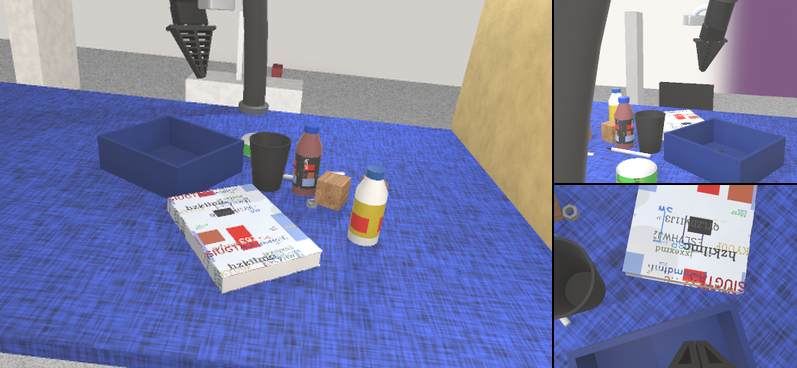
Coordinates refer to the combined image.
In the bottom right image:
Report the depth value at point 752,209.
Roughly 32.9 cm.
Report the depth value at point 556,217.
Roughly 32.7 cm.
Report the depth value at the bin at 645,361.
Roughly 30.4 cm.
